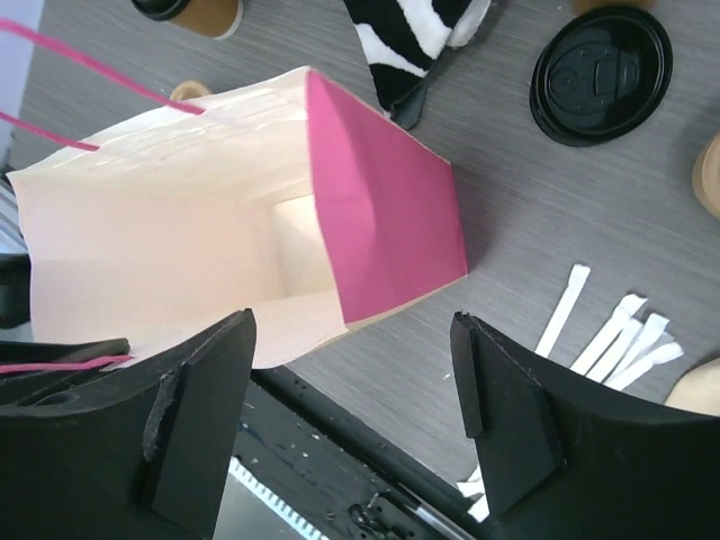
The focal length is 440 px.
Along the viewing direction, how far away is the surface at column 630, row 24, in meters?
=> 0.300 m
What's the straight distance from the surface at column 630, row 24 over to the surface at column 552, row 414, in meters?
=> 0.333 m
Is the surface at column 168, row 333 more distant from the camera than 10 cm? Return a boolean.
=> true
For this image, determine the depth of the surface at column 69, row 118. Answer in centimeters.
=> 62.6 cm
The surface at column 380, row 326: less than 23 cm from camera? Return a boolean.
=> false
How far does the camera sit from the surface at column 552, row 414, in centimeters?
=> 7.5 cm
